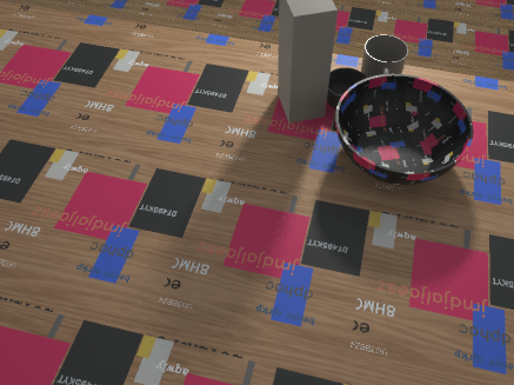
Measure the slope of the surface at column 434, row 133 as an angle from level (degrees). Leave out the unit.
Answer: 49
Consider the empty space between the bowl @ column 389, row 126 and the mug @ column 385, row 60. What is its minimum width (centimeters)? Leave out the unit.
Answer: 1.4
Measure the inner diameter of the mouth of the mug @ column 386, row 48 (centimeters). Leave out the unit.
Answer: 7.5
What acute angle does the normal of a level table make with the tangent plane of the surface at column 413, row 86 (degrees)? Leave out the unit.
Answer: 12
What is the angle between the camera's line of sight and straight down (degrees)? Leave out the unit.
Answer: 35
